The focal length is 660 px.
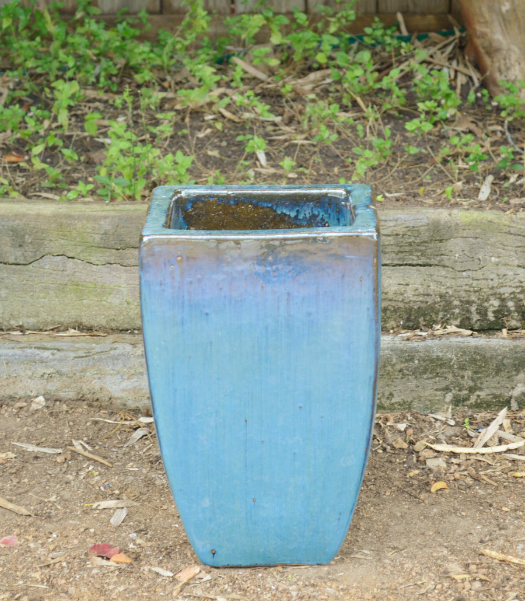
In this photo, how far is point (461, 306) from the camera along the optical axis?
8.21 ft

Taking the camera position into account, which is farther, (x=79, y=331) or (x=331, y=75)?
(x=331, y=75)

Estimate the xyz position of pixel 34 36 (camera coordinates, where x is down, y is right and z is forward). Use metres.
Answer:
(-1.49, -1.28, 3.72)

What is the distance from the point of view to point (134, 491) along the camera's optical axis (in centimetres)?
204

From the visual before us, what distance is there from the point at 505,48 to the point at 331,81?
891mm

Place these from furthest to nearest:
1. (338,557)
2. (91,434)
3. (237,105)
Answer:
(237,105)
(91,434)
(338,557)

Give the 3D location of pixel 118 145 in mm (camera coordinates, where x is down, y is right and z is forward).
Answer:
(-648, -605, 2766)

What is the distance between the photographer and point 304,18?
345 centimetres

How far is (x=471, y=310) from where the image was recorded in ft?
8.23

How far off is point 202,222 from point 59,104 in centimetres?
188

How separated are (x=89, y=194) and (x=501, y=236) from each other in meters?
1.75

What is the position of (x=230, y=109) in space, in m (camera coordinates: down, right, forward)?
(-1.00, -0.17, 3.46)

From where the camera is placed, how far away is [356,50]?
371 cm

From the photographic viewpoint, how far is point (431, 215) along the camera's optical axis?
246cm

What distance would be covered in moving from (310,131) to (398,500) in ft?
6.44

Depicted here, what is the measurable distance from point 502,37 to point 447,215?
1.36m

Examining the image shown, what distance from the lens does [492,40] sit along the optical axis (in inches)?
129

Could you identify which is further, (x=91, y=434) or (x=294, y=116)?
(x=294, y=116)

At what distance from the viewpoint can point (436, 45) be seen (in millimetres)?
3686

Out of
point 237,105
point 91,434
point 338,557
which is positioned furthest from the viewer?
point 237,105

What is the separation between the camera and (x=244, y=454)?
1.51 m

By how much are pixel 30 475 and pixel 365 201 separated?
4.48 feet

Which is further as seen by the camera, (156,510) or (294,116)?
(294,116)
